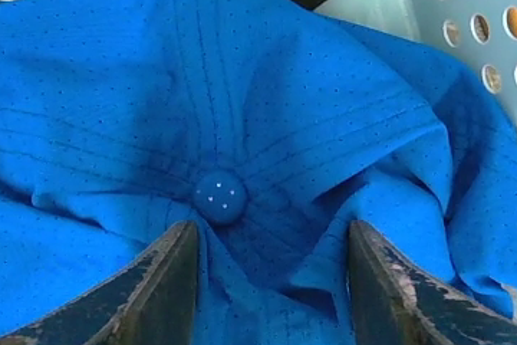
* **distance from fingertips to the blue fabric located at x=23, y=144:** 6.9 centimeters
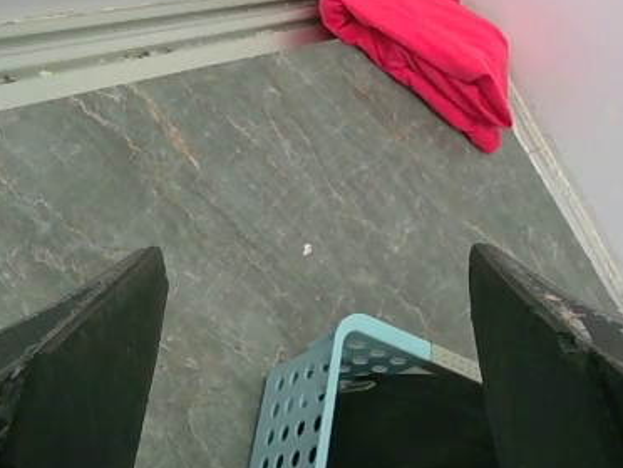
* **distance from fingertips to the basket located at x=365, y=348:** 21.7 centimeters
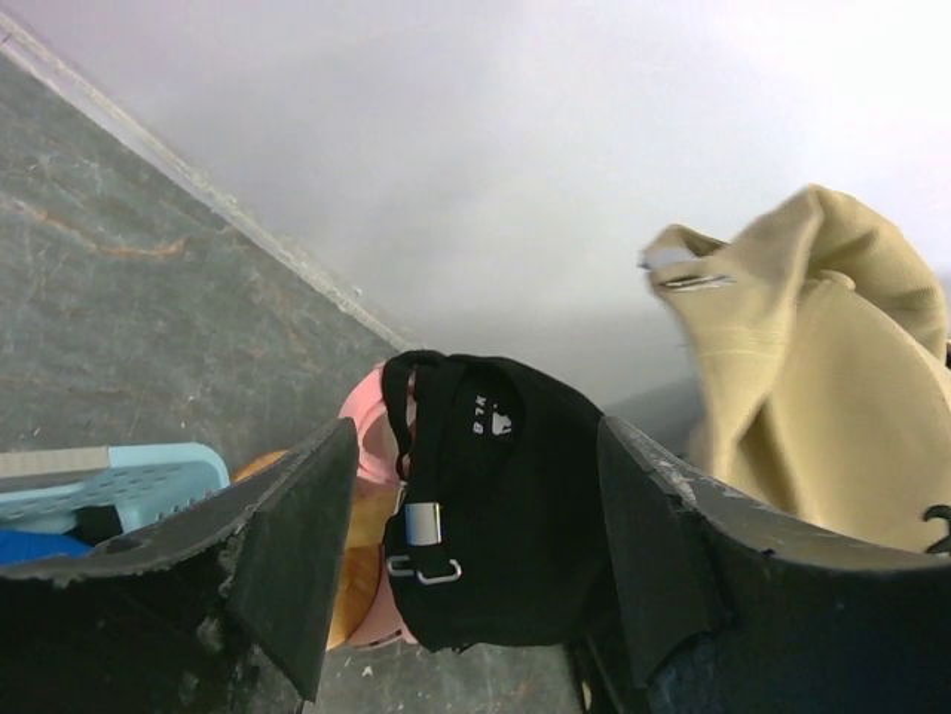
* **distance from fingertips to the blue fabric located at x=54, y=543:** 28.5 centimeters
